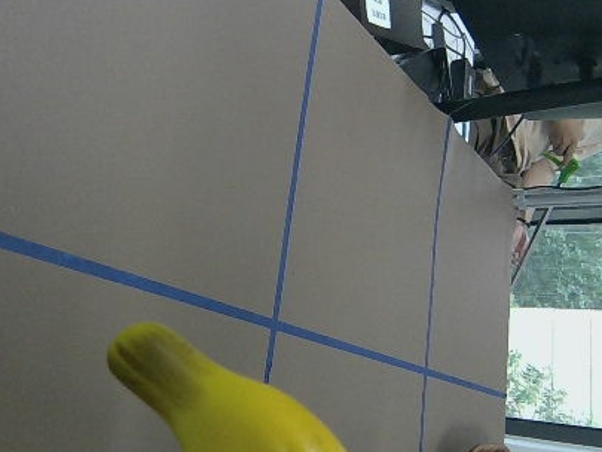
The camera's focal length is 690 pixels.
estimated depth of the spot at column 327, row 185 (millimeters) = 787
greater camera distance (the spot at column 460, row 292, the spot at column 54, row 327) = spot at column 460, row 292
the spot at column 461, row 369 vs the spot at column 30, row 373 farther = spot at column 461, row 369
